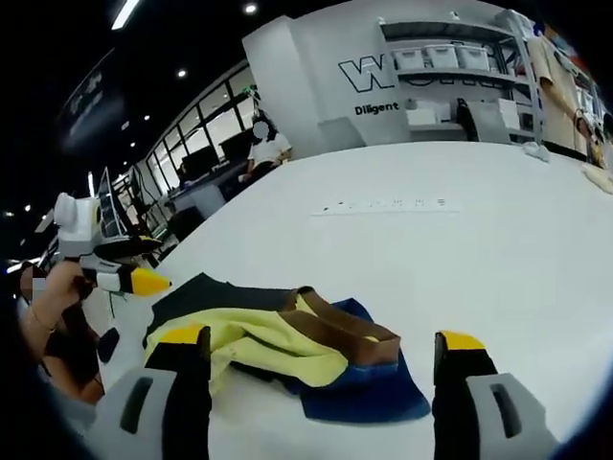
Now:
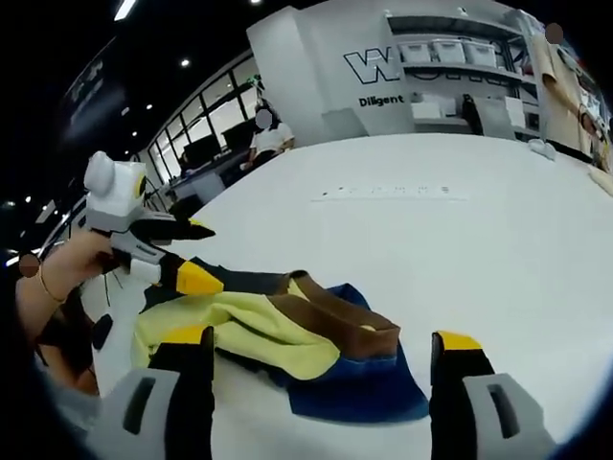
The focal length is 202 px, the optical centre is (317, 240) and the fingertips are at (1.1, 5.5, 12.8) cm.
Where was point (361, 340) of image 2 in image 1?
[366, 349]
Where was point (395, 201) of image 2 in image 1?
[393, 215]
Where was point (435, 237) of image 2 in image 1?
[432, 249]
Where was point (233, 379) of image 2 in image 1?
[248, 390]
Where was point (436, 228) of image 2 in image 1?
[433, 240]
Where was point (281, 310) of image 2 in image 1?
[292, 325]
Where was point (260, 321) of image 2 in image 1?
[273, 336]
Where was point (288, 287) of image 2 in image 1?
[296, 302]
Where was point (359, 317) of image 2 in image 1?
[363, 329]
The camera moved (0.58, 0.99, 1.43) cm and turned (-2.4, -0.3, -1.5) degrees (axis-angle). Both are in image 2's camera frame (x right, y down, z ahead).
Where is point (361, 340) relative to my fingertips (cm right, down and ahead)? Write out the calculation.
Match in image 1: (366, 349)
Lens distortion: too large to triangulate
Depth ≈ 10.9 cm
Right of the camera ≈ 2.6 cm
Down from the camera ≈ 6.0 cm
Offset = (right, down, depth) - fingertips = (2.6, 6.0, 10.9) - (1.1, 5.5, 12.8) = (1.5, 0.5, -1.9) cm
Between the fingers? yes
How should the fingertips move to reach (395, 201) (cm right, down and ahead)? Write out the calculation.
Match in image 1: (393, 215)
Lens distortion: small
Corrected for the turn = (393, 215) rotated by (2.4, 0.3, 1.5) degrees = (395, 208)
Parallax in y = 208 - 201 = 7 px, too small to triangulate
Depth ≈ 30.4 cm
Right of the camera ≈ 12.4 cm
Down from the camera ≈ -6.2 cm
Offset = (right, down, depth) - fingertips = (12.4, -6.2, 30.4) - (1.1, 5.5, 12.8) = (11.3, -11.7, 17.6) cm
Between the fingers? no
